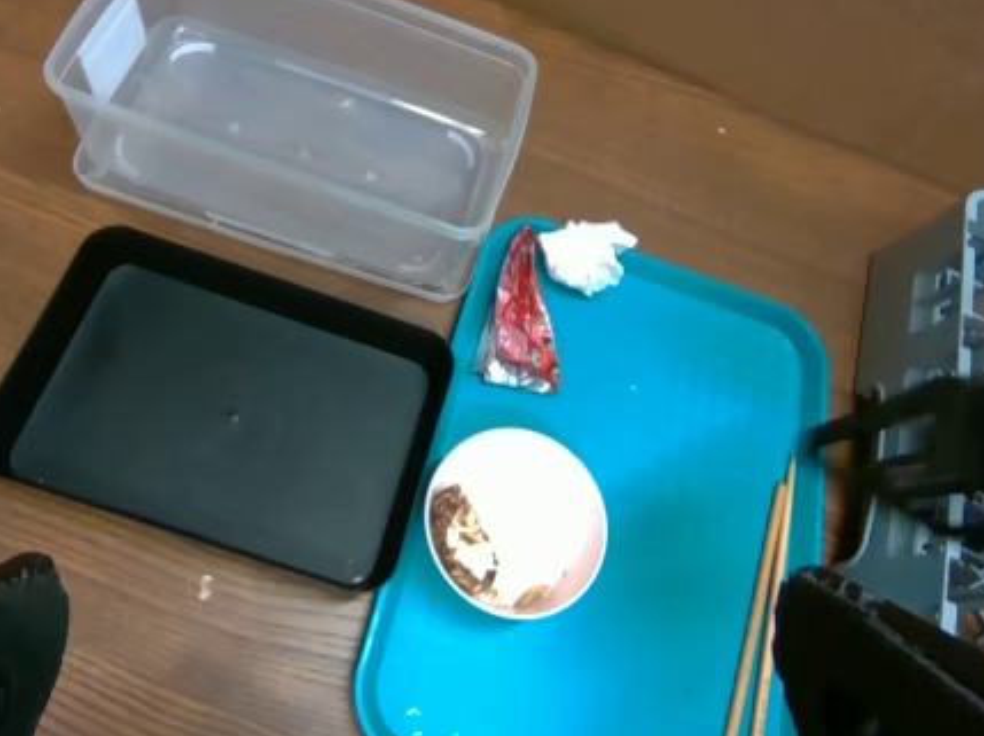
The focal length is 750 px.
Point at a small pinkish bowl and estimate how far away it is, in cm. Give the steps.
Pixel: (517, 459)
Opposite edges: (516, 429), (516, 617)
Span in the image = 617 - 429 = 188 px
True span: about 12.0 cm
Distance = focal length * true span / span in the image = 750 * 12.0 / 188 = 47.9 cm
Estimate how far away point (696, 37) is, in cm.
69.7
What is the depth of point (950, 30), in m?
0.612
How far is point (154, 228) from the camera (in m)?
0.566
